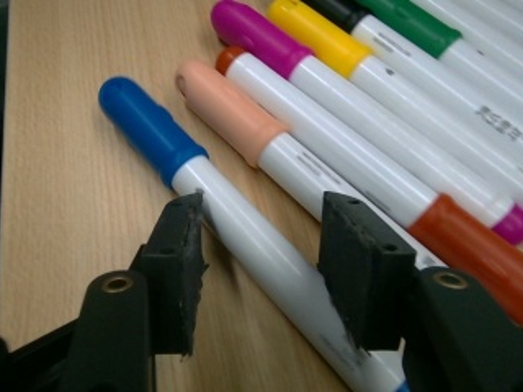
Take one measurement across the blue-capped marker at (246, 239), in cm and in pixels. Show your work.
Physical size ~ 1.4 cm
Endpoints: (232, 253), (266, 220)
Apparent size = sqrt((266 - 232)**2 + (253 - 220)**2) = 47 px
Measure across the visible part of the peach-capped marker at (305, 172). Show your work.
Physical size ~ 1.4 cm
Endpoints: (288, 192), (317, 159)
Apparent size = sqrt((317 - 288)**2 + (192 - 159)**2) = 44 px
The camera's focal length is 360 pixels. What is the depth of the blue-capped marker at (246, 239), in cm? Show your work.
Distance from the camera = focal length * physical size / apparent size = 360 * 1.4 / 47 = 10.7 cm
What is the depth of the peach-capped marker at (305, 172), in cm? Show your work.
Distance from the camera = focal length * physical size / apparent size = 360 * 1.4 / 44 = 11.5 cm
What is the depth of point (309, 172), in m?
0.113
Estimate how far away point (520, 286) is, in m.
0.097
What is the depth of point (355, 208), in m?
0.081
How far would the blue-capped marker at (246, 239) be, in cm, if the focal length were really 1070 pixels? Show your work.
Distance from the camera = focal length * physical size / apparent size = 1070 * 1.4 / 47 = 31.9 cm
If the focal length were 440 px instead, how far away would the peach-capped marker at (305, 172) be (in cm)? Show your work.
Distance from the camera = focal length * physical size / apparent size = 440 * 1.4 / 44 = 14.0 cm
